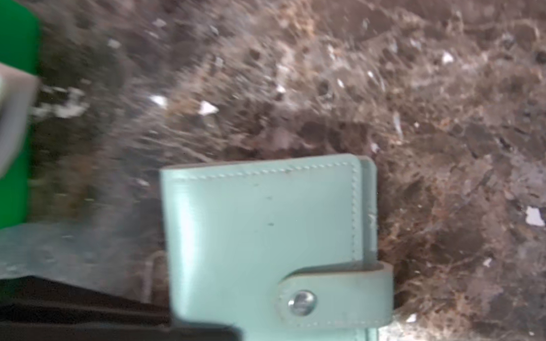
Measured from the camera, the card holder located at <269, 236> is 13.4cm away.
The distance from the camera to pixel <246, 85> is 16.6cm.
Judging by eye, the strap located at <333, 295> is 13.1cm from the camera.
Of pixel <173, 32> and pixel <204, 187>, the one with the larger depth is pixel <173, 32>.
The actual distance between the strap located at <333, 295> and the card holder located at <269, 236> is close to 3.3cm.
The distance from the camera to pixel <540, 168> is 12.0cm.
